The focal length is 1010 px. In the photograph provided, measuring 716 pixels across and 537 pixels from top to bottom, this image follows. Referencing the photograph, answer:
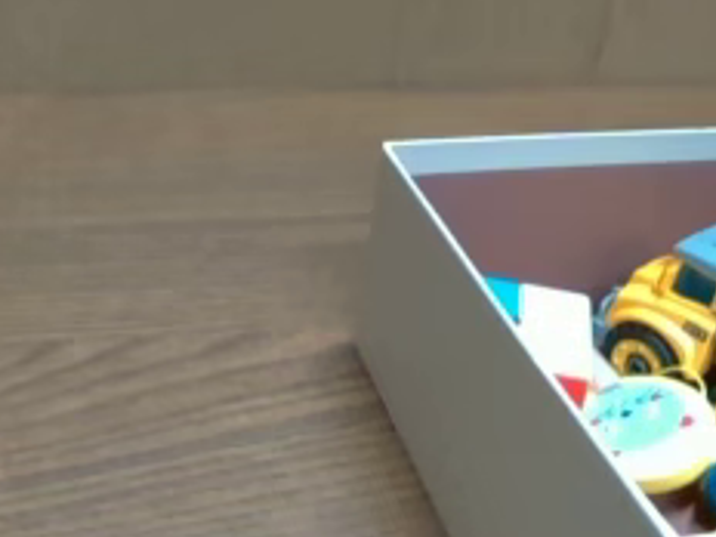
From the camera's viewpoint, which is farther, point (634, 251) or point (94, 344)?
point (634, 251)

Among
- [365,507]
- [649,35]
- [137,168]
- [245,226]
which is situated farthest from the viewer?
[649,35]

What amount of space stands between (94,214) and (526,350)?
268 millimetres

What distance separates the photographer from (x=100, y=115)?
55.9cm

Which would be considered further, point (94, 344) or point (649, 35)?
point (649, 35)

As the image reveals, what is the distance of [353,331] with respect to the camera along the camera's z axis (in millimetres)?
418

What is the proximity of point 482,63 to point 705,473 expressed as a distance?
0.37 m

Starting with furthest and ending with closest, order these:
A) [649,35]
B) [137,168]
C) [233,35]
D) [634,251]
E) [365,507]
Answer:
[649,35], [233,35], [137,168], [634,251], [365,507]

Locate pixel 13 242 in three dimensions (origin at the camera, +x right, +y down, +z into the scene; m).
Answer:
(-0.156, -0.012, 0.443)

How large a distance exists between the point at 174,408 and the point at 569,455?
16.4 cm

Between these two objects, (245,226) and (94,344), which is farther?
(245,226)

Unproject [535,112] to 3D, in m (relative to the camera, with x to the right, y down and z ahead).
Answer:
(0.109, -0.098, 0.633)

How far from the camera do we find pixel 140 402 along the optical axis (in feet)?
1.20

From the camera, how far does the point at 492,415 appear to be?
29.5 centimetres

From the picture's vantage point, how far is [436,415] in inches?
13.16

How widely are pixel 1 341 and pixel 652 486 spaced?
244 mm

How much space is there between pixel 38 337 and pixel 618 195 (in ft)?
0.78

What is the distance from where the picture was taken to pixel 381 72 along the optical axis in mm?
635

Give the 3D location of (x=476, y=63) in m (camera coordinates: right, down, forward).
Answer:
(0.076, -0.134, 0.653)

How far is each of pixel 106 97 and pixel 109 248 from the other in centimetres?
17.0

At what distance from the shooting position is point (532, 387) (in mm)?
268

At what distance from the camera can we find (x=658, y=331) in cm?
37.9

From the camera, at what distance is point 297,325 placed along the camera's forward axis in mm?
418
